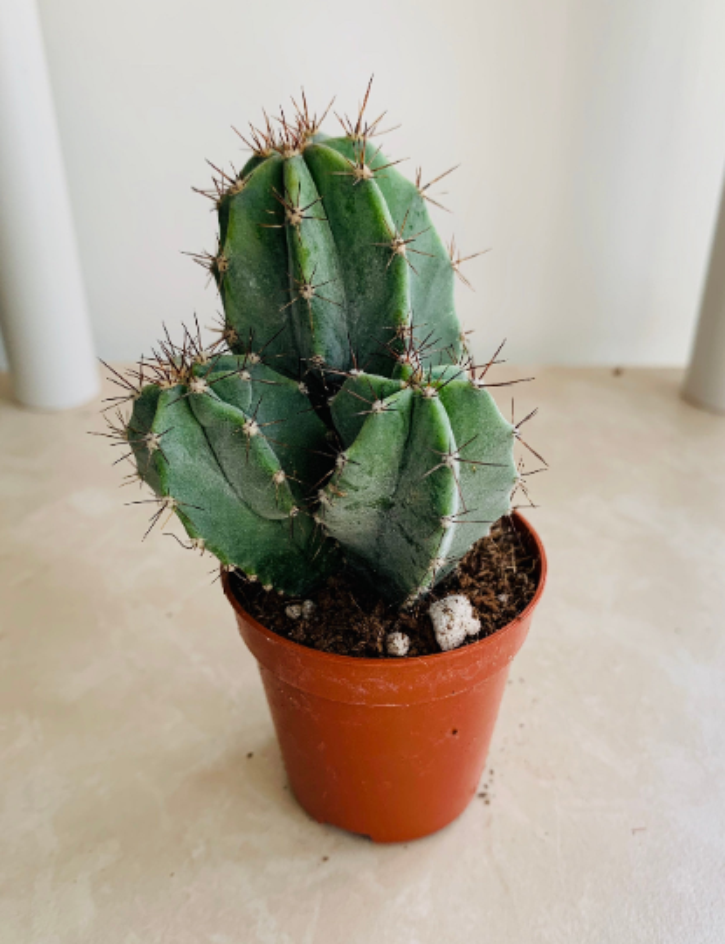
Prompt: the camera and the terracotta plastic pot located at (385, 726) more than 10 cm apart?
Response: yes

Prompt: Looking at this photo, what's the depth of the point at (378, 525) (cm)? Number only.
Response: 29.8

Prompt: depth of the pot rim
(in cm) Number only.
Response: 29.8

Prompt: If you measured straight from the point at (421, 787) to the terracotta plastic pot located at (385, 726) with a ruler, what would you get (cm)? Number only.
Response: 2.9

Prompt: Could you work out the distance between the pot rim located at (409, 658) and the cactus crown located at (324, 378) (cm)? Number only.
Response: 8.0

